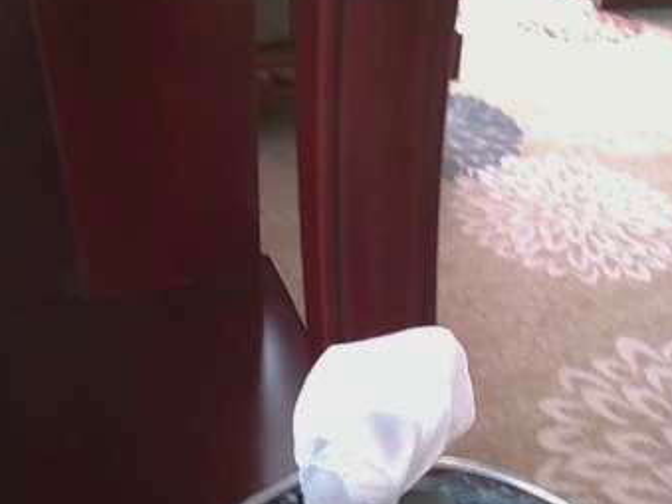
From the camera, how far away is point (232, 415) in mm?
632

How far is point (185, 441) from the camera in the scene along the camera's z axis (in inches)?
23.88

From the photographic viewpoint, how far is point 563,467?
0.687 m

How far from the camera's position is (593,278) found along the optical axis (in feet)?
3.083

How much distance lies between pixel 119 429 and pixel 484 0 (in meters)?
1.572

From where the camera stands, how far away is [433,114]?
37.2 cm

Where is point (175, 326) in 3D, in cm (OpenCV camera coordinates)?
(-15.0, 7.0, 72.3)

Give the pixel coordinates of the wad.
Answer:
(383, 413)

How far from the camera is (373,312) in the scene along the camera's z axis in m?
0.415

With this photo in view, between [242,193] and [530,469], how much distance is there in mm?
372

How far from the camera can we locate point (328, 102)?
1.167 feet

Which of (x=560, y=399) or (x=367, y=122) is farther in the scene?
(x=560, y=399)

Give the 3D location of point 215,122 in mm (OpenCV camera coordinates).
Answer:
(-109, -116, 712)

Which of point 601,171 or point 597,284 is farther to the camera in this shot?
point 601,171

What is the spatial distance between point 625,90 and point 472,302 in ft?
2.503

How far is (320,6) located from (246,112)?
15.67 inches

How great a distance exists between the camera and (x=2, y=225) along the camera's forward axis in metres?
0.680

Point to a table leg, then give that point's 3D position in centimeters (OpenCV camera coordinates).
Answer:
(371,84), at (1.6, -7.4, 35.5)

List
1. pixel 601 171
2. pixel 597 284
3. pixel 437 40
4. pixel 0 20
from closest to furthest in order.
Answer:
pixel 437 40 → pixel 0 20 → pixel 597 284 → pixel 601 171
